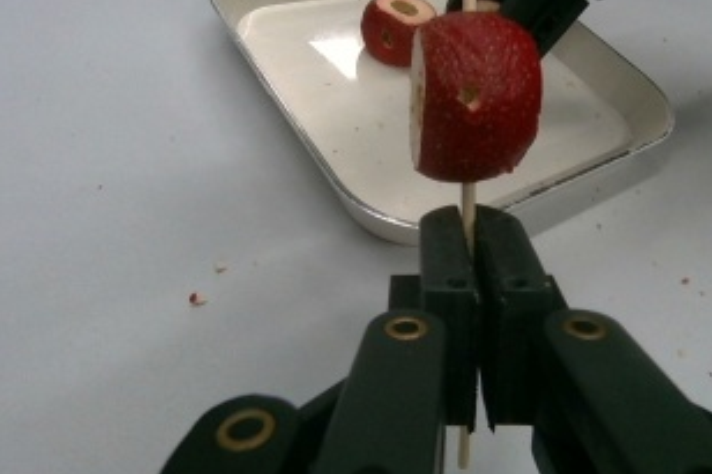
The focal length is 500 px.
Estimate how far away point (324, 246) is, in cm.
15.1
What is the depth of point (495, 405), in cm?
7.6
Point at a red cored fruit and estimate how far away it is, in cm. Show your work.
Position in the image: (477, 75)
Edge pixels: (477, 12), (477, 179)
Apparent size = 179 - 12 = 167 px
Physical size ≈ 2.7 cm
Depth = focal length · physical size / apparent size = 500 · 2.7 / 167 = 8.1 cm
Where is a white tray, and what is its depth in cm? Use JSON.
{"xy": [290, 1], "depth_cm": 22.1}
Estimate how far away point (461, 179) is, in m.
0.09
